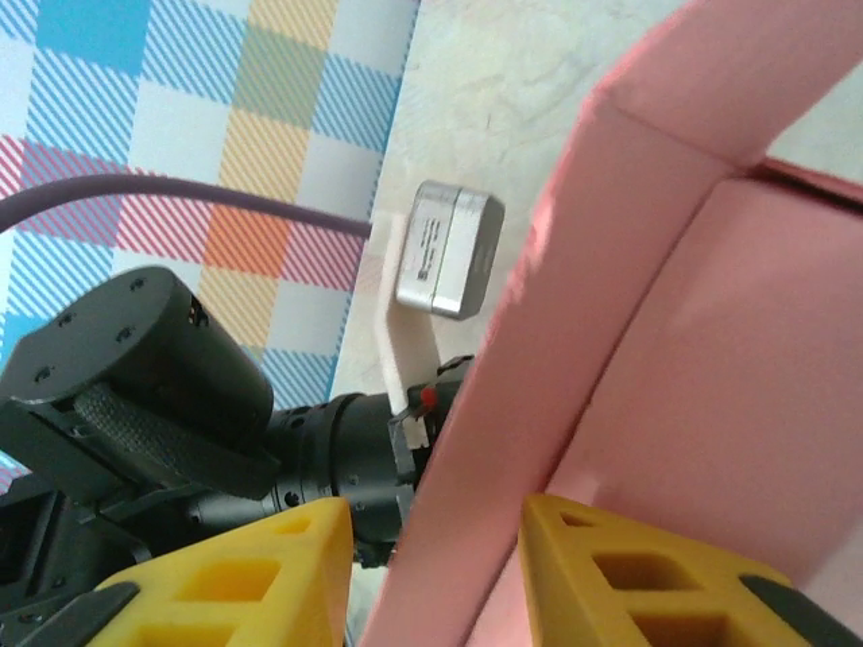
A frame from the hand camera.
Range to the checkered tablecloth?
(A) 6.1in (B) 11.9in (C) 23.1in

(C) 23.1in

